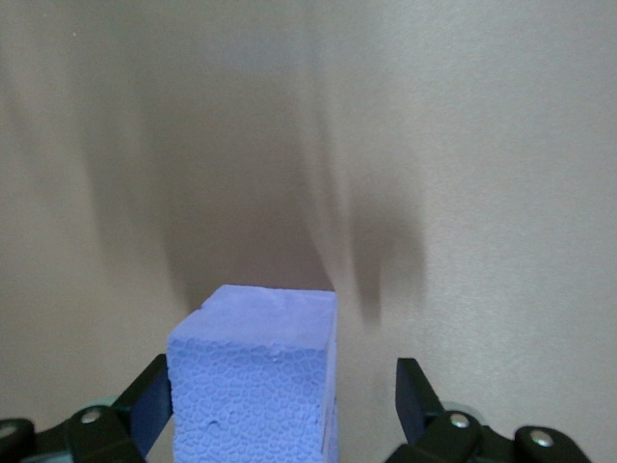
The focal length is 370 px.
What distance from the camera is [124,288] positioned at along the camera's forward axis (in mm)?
196

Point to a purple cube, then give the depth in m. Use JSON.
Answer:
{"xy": [255, 377], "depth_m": 0.126}

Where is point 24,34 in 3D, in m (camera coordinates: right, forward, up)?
(-0.138, 0.179, 0.097)

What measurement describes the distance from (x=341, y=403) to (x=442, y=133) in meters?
0.139

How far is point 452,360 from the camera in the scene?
17.8 centimetres

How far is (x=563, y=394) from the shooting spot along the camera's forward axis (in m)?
0.173

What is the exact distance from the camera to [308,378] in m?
0.123

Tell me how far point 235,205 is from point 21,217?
119mm

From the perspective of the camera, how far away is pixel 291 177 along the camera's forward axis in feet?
0.569

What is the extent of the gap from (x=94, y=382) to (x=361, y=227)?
17.3 centimetres

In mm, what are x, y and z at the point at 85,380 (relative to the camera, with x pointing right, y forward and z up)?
(-129, 210, -82)

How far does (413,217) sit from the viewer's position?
0.169 metres

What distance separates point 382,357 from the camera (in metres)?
0.183

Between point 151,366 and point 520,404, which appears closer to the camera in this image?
point 151,366

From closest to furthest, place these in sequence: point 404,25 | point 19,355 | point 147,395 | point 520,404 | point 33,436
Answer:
1. point 33,436
2. point 147,395
3. point 404,25
4. point 520,404
5. point 19,355

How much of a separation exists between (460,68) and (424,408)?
5.23 inches

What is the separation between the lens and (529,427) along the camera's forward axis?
101 millimetres

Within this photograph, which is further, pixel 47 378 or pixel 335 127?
pixel 47 378
